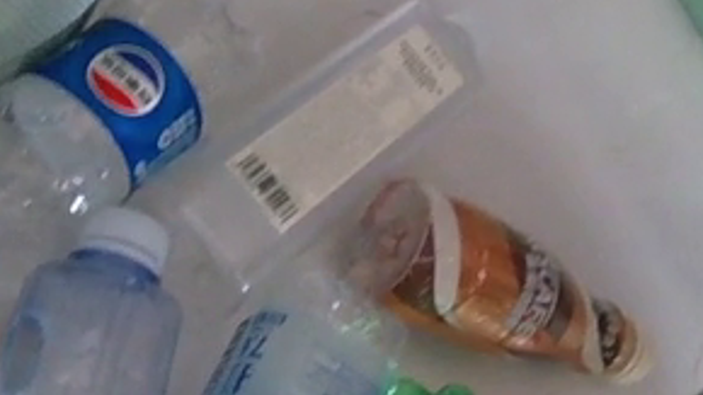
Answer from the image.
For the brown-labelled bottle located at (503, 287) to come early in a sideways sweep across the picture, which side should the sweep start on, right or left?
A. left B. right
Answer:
B.
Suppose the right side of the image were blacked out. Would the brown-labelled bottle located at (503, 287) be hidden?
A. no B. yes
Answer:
B.
